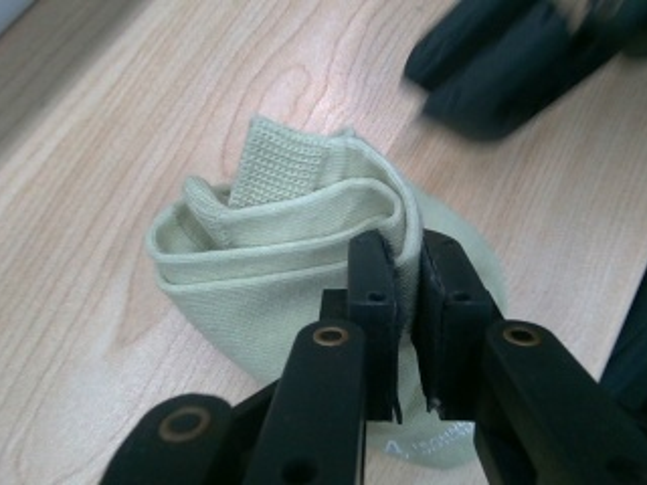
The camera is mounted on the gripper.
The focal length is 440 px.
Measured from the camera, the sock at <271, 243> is 92 mm away.
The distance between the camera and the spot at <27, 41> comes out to 142 mm.
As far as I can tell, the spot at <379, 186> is 92 mm from the camera.
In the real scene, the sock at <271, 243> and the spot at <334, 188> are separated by 17 mm, point to point.
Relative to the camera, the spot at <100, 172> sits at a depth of 135 mm.
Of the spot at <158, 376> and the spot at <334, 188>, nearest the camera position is the spot at <334, 188>.
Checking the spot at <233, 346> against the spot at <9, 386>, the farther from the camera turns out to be the spot at <9, 386>.
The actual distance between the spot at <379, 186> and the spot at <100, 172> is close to 90 mm.
